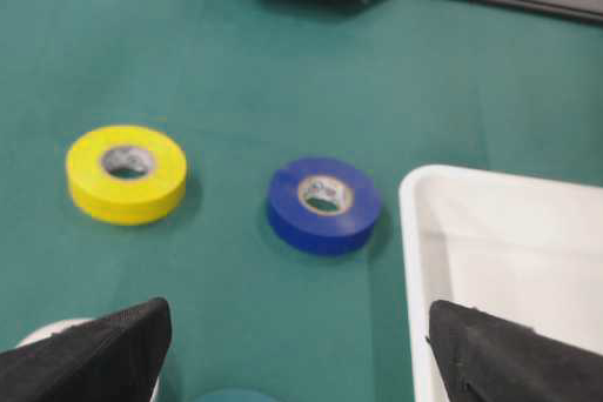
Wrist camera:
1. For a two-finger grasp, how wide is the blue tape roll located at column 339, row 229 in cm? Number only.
7.3
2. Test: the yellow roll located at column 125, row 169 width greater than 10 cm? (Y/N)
N
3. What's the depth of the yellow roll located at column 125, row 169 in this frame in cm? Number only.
49.6
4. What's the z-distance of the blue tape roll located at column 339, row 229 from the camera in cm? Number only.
47.3
